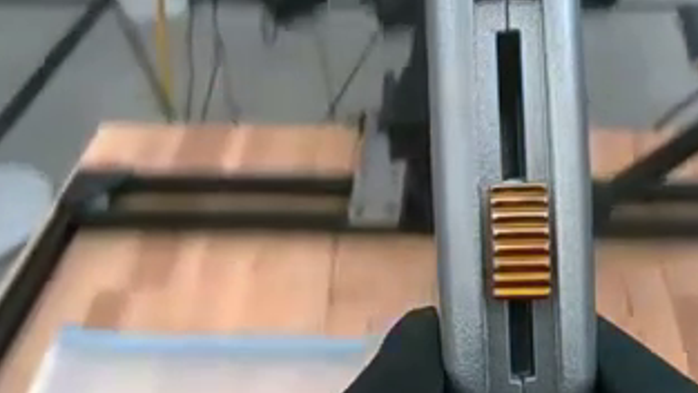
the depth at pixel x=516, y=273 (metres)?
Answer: 0.080 m
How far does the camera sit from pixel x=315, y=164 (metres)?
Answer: 0.838 m
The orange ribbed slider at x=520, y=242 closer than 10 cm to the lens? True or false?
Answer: True
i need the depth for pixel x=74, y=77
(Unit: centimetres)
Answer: 275.5 cm
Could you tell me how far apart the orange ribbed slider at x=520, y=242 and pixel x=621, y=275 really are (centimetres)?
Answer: 62.0 cm
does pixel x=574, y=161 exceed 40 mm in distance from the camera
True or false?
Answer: True
